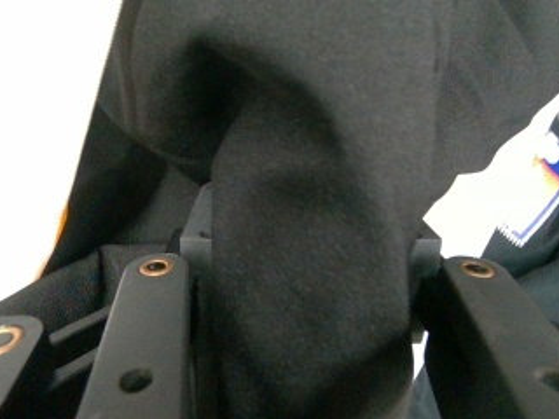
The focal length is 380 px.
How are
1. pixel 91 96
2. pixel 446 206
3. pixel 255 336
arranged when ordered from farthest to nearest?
pixel 446 206
pixel 91 96
pixel 255 336

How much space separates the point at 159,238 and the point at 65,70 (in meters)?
0.07

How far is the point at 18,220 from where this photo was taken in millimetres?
126

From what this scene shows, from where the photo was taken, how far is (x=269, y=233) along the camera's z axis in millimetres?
72

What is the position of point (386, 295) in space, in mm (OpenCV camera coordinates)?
(19, 16, 69)

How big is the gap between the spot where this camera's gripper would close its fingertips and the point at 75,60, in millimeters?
92

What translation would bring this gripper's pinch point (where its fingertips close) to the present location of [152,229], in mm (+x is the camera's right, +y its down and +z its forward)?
(-55, 6, 32)

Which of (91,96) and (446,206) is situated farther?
(446,206)

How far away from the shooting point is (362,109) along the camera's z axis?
66mm

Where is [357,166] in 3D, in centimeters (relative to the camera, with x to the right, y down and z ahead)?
(1.3, -0.7, 6.6)

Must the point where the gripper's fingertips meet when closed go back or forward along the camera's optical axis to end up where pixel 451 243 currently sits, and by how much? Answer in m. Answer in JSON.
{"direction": "forward", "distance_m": 0.067}

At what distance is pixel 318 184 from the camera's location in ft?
0.22

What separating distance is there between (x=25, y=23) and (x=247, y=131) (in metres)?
0.11

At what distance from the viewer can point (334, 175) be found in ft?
0.22

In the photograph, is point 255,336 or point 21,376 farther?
point 255,336

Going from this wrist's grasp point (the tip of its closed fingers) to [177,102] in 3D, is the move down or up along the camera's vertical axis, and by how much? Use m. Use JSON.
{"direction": "up", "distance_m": 0.026}

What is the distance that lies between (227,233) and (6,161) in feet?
0.32

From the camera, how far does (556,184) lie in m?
0.27

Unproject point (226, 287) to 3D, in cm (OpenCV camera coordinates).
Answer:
(-1.1, 1.5, 7.5)

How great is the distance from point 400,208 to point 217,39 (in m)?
0.04

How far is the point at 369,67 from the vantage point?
0.07m

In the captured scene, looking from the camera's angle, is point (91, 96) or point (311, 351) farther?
point (91, 96)

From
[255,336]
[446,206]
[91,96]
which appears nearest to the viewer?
[255,336]

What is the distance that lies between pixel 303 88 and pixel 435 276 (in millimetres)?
47

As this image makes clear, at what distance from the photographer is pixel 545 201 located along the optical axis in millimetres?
266

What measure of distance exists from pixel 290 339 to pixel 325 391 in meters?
0.01

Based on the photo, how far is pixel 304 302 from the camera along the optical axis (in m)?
0.07
